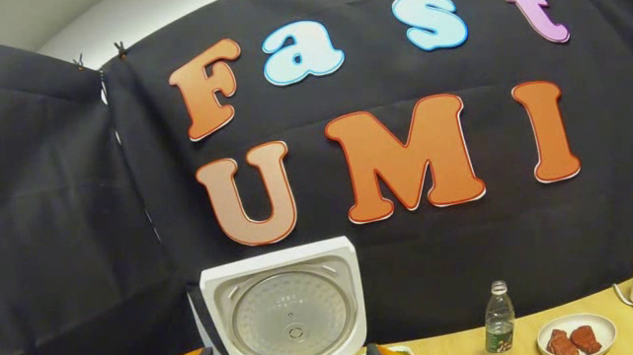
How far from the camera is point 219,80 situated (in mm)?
943

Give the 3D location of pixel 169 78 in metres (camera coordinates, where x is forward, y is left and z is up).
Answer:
(1.009, 0.513, 0.429)

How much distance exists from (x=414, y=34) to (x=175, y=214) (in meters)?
0.99

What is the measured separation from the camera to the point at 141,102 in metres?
1.05

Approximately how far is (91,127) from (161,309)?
0.77 metres

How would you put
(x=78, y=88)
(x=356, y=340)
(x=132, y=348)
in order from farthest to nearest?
(x=78, y=88) → (x=132, y=348) → (x=356, y=340)

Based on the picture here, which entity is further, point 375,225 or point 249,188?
point 249,188

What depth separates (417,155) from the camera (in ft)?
2.53

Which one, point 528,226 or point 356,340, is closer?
point 356,340

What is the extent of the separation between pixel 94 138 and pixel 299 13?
32.88 inches

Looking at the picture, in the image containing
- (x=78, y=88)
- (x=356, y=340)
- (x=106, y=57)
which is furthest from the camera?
(x=106, y=57)

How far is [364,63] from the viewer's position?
81.8cm

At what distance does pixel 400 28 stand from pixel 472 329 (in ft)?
3.16

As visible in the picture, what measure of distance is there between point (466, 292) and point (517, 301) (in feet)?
0.55

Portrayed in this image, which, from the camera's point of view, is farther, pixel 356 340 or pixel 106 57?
pixel 106 57

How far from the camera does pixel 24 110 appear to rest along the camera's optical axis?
633 millimetres

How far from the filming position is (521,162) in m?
0.70

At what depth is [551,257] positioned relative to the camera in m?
0.66

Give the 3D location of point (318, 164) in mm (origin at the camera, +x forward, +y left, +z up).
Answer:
(839, -6, 41)

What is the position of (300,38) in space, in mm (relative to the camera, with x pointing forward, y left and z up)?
(874, 35, 480)

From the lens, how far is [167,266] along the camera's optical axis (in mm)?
943

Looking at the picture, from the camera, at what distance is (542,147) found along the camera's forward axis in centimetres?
68.4

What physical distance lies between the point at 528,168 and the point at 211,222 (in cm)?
96.4
